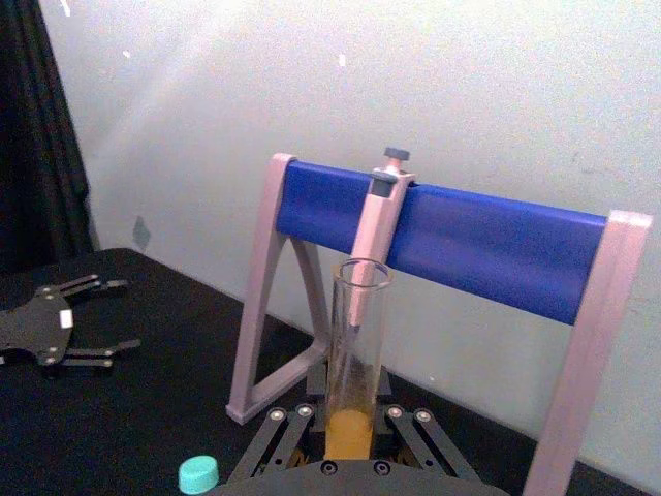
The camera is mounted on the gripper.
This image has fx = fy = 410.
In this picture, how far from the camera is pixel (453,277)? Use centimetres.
28.7
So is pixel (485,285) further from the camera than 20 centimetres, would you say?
Yes
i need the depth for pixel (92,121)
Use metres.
0.794
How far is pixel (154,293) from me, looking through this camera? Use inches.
26.4
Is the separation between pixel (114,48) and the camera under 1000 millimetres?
Yes
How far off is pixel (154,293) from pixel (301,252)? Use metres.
0.353
